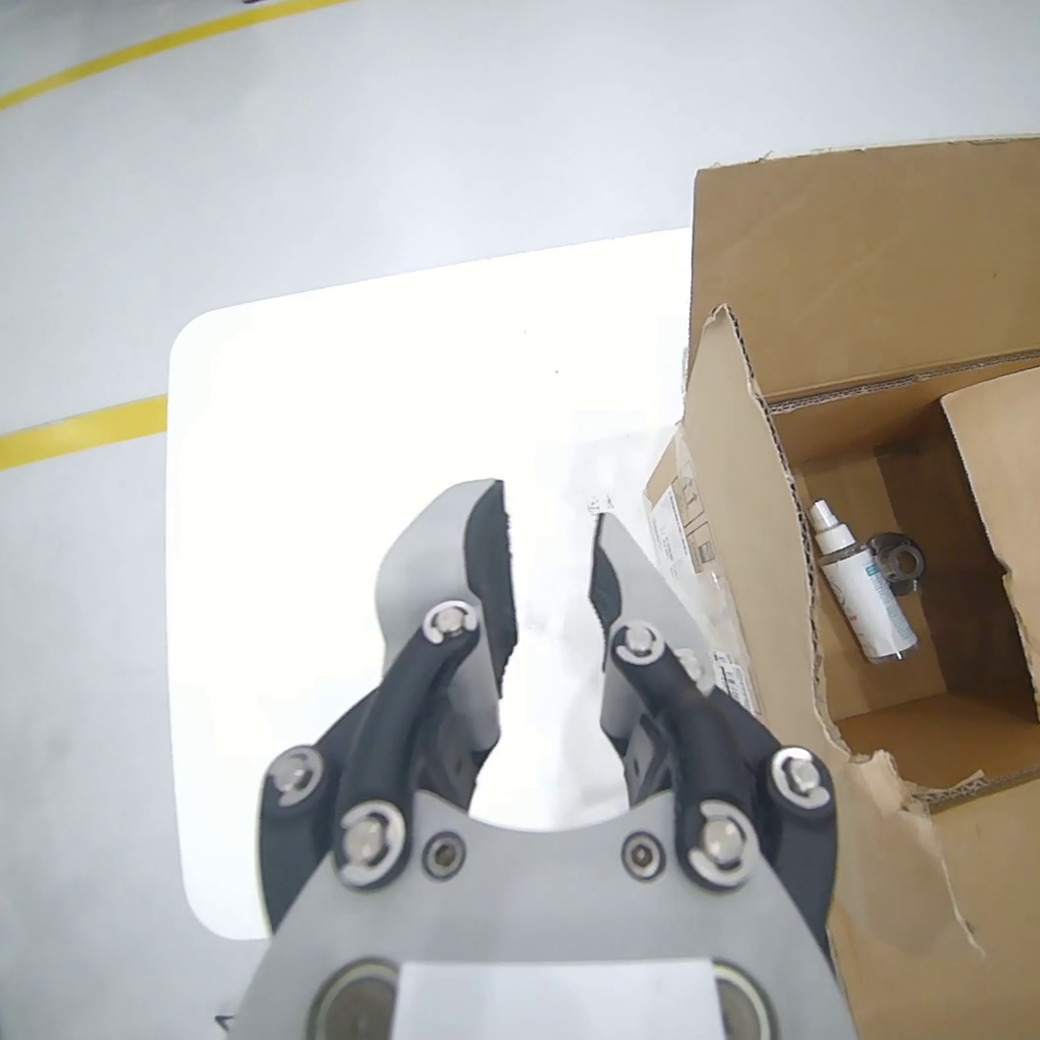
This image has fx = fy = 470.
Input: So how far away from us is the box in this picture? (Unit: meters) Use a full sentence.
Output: The camera sees the box at a depth of 0.221 metres.
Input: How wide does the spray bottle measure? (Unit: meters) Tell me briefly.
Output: Edge to edge, the spray bottle spans 0.039 metres.
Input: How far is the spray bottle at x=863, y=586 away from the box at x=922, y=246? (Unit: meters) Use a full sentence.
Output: As the crow flies, the spray bottle to the box is 0.250 metres.
